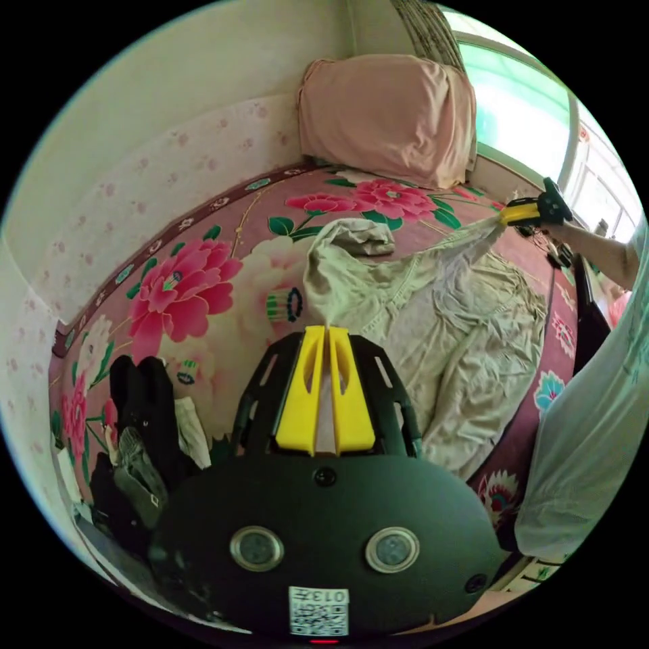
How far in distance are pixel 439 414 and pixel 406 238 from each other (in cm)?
53.5

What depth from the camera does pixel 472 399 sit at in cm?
26.6

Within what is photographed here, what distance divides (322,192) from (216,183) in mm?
864

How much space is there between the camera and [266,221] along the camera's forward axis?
27.78 inches

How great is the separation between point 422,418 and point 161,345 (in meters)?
0.684

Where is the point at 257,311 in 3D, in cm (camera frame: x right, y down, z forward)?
(-17.4, -4.6, 46.3)

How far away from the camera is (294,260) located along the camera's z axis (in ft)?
1.787

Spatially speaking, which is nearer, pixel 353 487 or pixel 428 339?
pixel 353 487

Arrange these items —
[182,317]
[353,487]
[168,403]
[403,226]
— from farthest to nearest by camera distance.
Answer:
[403,226] → [182,317] → [168,403] → [353,487]

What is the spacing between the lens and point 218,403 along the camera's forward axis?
35.2 cm

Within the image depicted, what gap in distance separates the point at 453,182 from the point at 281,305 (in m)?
1.242

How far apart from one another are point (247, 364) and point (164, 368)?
249 millimetres

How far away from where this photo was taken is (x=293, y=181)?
938 millimetres

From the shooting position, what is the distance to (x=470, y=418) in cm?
25.5

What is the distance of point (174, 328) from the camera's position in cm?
47.2

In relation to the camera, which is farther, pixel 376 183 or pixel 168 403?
pixel 376 183

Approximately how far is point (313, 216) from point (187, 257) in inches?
22.31

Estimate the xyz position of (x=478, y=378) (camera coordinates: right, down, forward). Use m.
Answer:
(0.279, 0.089, 0.278)

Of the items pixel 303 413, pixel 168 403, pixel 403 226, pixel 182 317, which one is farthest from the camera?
pixel 403 226

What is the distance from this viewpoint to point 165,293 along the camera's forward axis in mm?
570

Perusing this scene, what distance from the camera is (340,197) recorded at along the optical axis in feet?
2.478

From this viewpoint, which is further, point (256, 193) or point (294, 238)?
point (256, 193)

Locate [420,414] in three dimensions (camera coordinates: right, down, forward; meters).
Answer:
(0.163, 0.145, 0.289)
